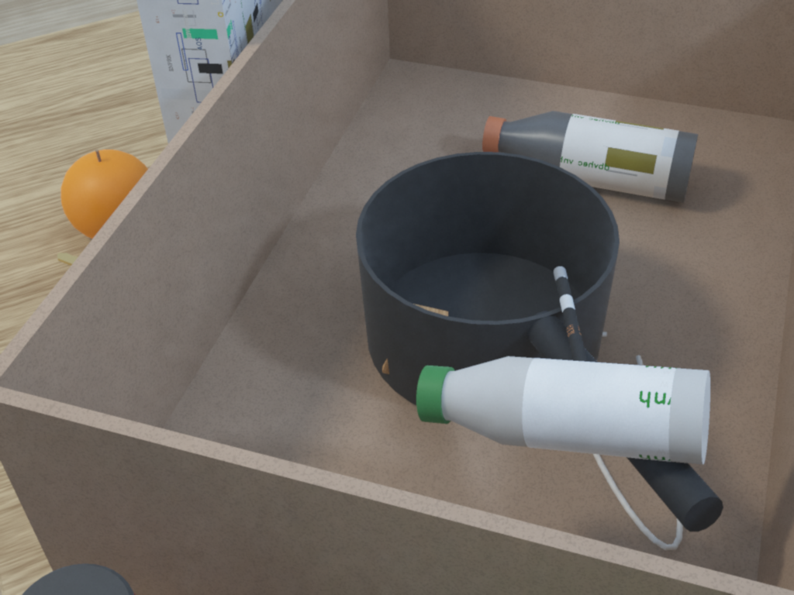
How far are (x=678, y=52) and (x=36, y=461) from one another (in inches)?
25.43

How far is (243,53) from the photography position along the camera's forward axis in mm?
731

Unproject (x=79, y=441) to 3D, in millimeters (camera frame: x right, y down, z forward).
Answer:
(-152, 69, 514)

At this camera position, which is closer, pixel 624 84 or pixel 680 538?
pixel 680 538

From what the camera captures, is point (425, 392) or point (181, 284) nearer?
point (425, 392)

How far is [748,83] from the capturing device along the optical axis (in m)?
0.927

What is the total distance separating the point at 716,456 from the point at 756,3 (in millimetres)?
403

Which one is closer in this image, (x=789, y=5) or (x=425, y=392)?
(x=425, y=392)

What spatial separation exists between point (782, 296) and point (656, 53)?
267 millimetres

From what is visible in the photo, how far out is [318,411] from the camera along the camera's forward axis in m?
0.719

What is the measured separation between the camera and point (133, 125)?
96.8cm

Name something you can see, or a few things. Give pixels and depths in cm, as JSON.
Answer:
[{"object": "pen", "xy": [569, 315], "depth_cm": 62.5}]

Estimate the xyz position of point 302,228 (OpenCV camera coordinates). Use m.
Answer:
(-0.075, -0.055, 0.854)

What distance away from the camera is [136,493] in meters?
0.532

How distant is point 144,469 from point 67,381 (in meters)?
0.100

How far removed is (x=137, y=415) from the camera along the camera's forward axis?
67.4 cm

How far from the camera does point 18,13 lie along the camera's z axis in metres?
2.373

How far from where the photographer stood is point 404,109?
96.8cm
